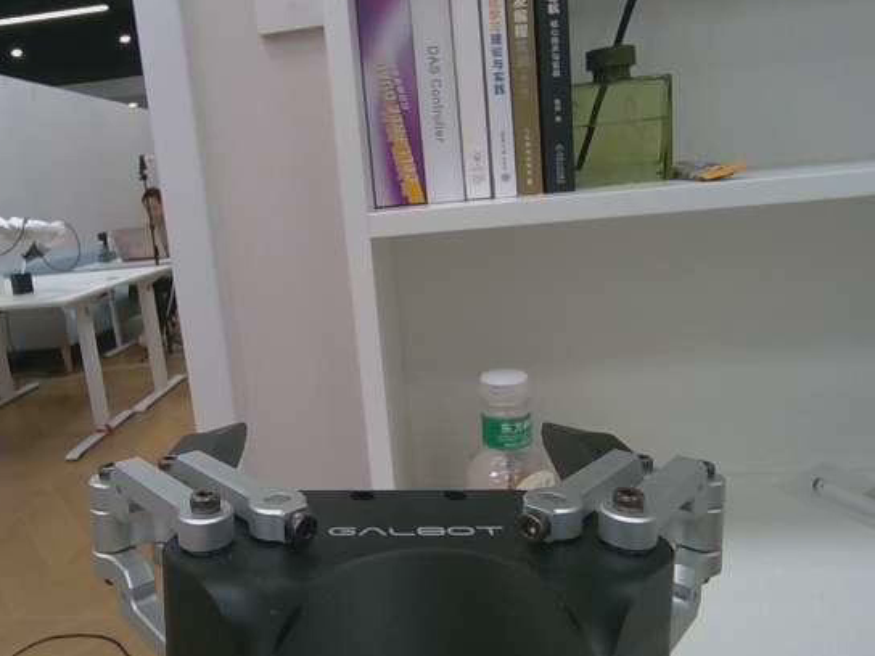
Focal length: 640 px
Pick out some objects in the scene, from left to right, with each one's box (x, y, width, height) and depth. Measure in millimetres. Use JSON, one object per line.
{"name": "small black box", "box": [10, 272, 24, 24], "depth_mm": 3051}
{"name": "clear plastic bottle", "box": [466, 370, 91, 119], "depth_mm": 502}
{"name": "green glass bottle", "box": [573, 45, 99, 145], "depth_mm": 537}

